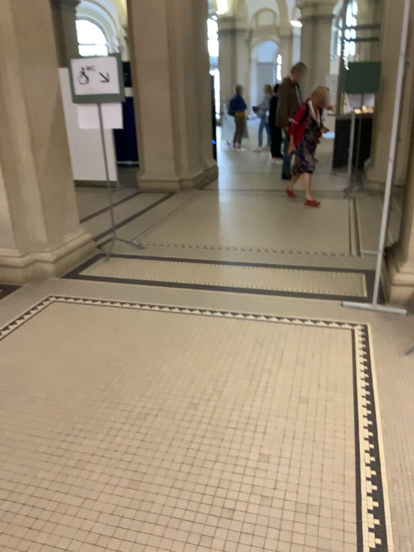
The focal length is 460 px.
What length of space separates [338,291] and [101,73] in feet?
9.13

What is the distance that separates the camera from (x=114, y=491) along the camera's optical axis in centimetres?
183

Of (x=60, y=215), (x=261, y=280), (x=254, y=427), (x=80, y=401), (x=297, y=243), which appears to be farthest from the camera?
(x=297, y=243)

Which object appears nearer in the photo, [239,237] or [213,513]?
[213,513]

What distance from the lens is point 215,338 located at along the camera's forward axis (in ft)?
9.75

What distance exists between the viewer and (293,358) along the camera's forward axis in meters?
2.72

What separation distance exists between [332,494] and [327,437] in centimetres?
32

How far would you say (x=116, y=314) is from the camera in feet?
10.9

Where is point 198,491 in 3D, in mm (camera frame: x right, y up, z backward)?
(-37, -851, -1816)

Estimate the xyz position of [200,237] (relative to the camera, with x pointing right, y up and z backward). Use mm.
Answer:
(-78, 397, -4949)

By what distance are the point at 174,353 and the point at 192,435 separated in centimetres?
74

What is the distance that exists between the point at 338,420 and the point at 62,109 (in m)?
3.48

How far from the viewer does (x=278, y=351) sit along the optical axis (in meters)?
2.79

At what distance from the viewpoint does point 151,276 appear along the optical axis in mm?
4047

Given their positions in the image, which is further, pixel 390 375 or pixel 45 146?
pixel 45 146

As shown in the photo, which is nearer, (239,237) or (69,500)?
(69,500)

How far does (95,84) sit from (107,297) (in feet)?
6.45

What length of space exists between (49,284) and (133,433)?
2.13 m

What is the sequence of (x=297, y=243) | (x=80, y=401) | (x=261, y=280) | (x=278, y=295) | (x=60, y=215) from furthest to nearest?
(x=297, y=243) → (x=60, y=215) → (x=261, y=280) → (x=278, y=295) → (x=80, y=401)

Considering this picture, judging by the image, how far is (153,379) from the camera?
8.35 feet

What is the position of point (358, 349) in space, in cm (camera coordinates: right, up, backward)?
(90, -45, -277)

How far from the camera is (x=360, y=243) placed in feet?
14.9

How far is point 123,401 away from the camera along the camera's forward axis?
2.37m
